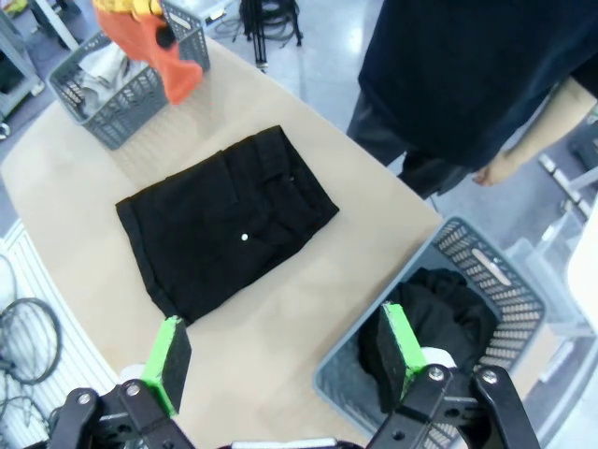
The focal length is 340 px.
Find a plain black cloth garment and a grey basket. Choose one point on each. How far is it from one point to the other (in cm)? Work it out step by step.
Plain black cloth garment: at (210, 228), depth: about 52.5 cm
Grey basket: at (341, 383), depth: about 49.1 cm
Gap in the image plane: about 31.5 cm
Depth gap = 52.5 - 49.1 = 3.4 cm
Straight-line distance = sqrt(gap in the image plane^2 + depth gap^2) = sqrt(31.5^2 + 3.4^2) = 31.7 cm
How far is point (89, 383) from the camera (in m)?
0.62
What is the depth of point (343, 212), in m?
0.56
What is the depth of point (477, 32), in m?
0.38
